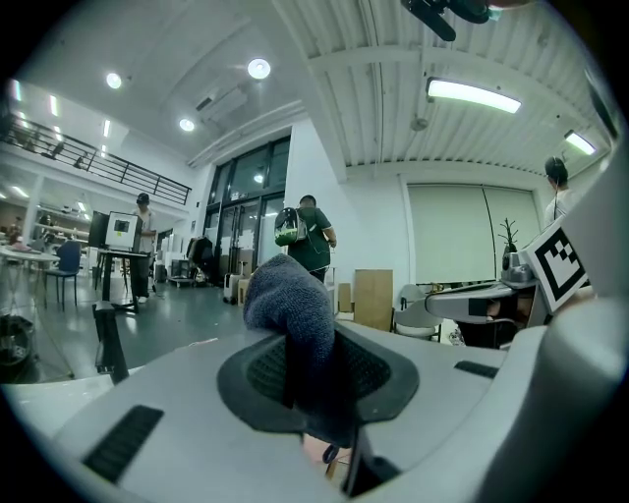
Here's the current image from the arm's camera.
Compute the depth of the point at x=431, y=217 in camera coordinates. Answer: 2.27 m
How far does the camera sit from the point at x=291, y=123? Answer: 3.58 m
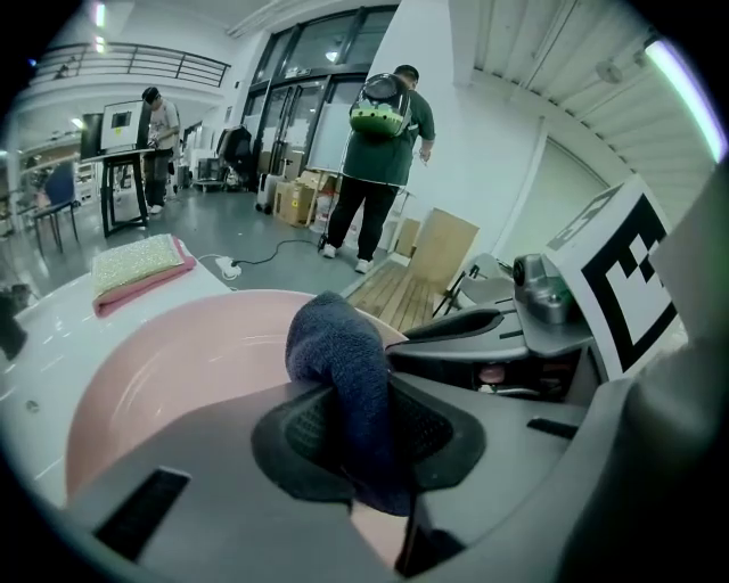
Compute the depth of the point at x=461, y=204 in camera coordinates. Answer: 1.84 m
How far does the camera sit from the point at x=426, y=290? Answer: 2.04 m
